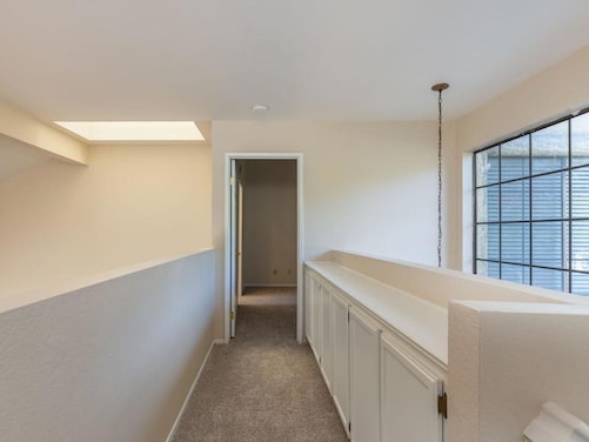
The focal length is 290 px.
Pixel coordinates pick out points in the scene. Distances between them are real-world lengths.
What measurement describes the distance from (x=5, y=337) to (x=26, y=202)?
192 inches

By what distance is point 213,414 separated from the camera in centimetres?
194

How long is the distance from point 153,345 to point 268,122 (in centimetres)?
275

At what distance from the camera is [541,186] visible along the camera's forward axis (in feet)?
9.54

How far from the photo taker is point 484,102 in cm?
324

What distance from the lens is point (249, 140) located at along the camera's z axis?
3449 mm

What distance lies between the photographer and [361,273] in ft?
8.37

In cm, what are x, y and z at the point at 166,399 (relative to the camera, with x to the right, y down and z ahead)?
(-76, 104, 163)

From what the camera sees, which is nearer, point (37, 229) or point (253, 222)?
point (37, 229)

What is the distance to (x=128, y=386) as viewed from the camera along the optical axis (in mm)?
1171

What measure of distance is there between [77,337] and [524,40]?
304 cm

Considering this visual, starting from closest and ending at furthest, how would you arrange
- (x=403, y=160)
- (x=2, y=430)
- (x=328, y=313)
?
(x=2, y=430), (x=328, y=313), (x=403, y=160)

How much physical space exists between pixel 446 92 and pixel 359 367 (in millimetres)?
2643

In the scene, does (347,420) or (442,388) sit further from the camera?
(347,420)

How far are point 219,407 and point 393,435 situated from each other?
4.45 feet

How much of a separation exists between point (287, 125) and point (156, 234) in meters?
2.58

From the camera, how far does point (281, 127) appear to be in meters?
3.52

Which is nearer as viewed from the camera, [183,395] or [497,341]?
[497,341]

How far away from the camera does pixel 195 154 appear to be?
4.49 m

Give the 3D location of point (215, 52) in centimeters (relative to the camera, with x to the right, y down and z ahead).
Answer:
(-58, -122, 211)

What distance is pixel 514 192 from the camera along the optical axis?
127 inches

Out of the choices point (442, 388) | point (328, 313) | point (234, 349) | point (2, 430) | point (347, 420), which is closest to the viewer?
point (2, 430)

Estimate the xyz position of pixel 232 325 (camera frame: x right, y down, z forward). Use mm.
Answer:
(-741, 1212, 3340)
